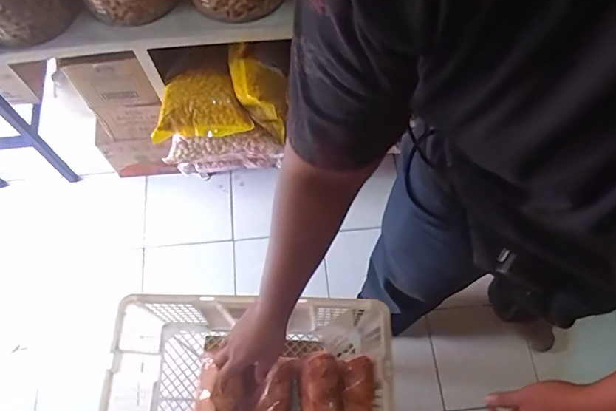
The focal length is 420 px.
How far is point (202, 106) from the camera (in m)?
1.03
